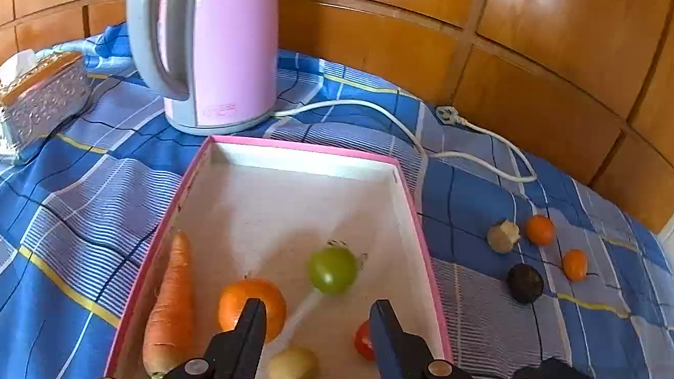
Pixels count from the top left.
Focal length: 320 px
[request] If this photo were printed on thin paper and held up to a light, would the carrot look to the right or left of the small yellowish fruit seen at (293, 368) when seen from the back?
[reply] right
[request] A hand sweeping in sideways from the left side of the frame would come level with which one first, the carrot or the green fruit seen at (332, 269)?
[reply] the carrot
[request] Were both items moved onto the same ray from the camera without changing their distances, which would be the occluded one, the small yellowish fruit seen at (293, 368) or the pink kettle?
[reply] the pink kettle
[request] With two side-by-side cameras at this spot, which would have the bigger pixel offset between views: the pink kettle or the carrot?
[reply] the carrot
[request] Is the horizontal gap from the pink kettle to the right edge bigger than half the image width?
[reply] yes
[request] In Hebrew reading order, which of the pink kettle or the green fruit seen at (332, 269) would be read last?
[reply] the pink kettle
